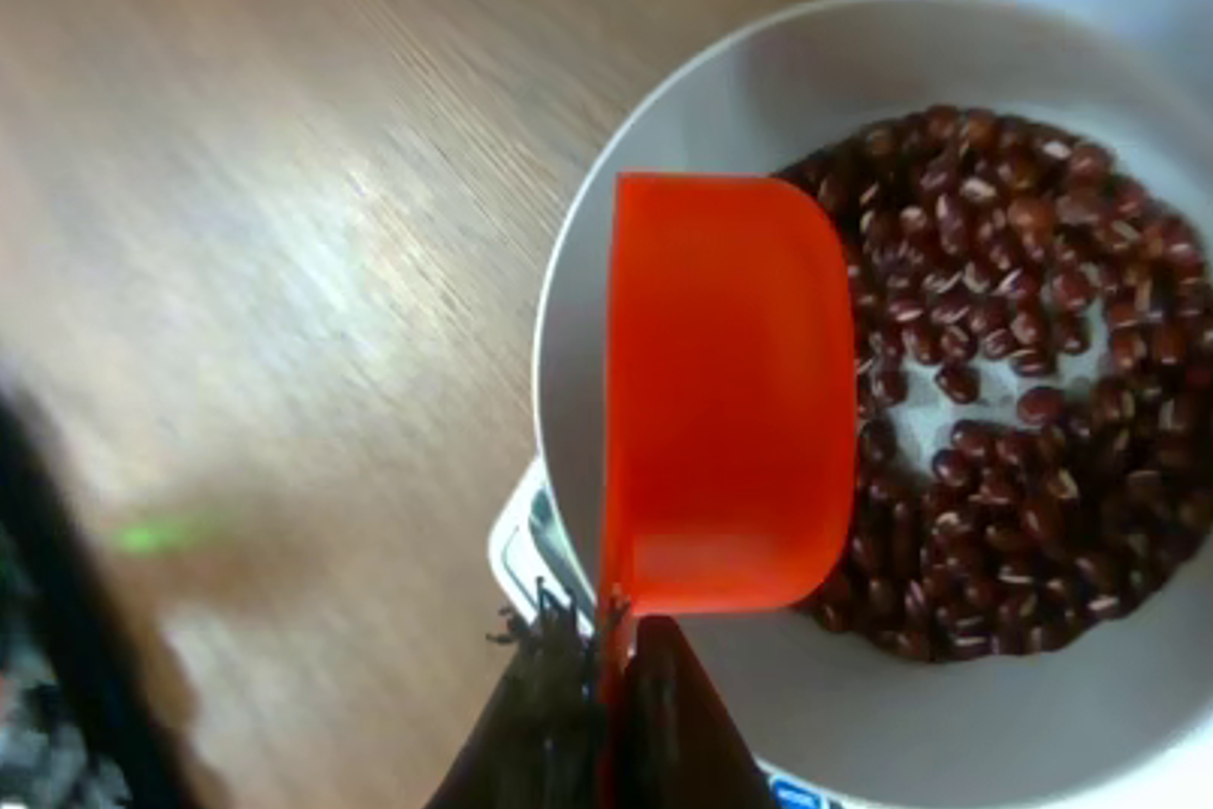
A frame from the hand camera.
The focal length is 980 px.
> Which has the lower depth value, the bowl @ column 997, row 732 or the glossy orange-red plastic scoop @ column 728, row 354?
the glossy orange-red plastic scoop
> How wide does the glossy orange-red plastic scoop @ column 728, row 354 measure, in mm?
approx. 27 millimetres
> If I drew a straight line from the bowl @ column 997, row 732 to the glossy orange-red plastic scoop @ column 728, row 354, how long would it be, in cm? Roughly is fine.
approx. 9 centimetres
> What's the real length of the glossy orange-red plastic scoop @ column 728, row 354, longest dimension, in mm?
approx. 50 millimetres
